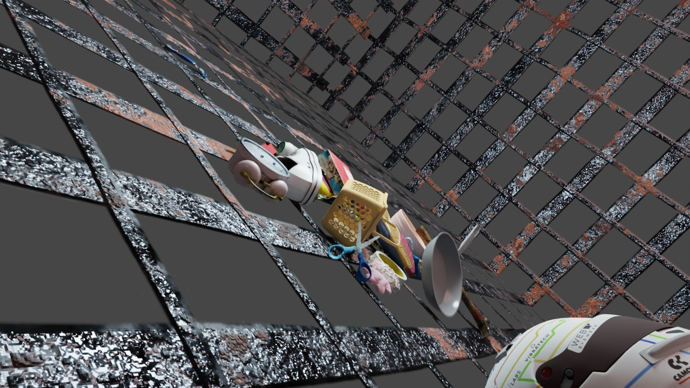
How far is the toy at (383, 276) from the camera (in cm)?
99.4
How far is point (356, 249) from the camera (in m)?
0.948
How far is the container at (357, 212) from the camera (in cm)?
108.7
